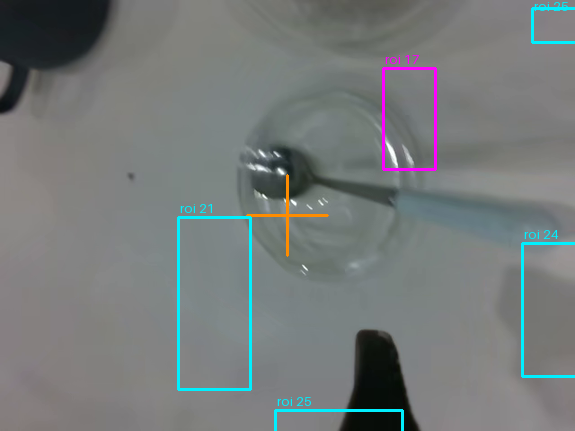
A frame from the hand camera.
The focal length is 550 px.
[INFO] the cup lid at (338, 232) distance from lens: 0.270 m
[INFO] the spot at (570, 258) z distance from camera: 0.225 m
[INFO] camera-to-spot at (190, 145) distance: 0.300 m
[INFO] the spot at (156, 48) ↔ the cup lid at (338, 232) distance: 0.147 m
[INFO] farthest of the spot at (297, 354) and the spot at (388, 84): the spot at (297, 354)
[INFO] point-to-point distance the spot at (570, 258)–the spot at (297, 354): 0.138 m
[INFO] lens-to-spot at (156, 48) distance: 0.309 m
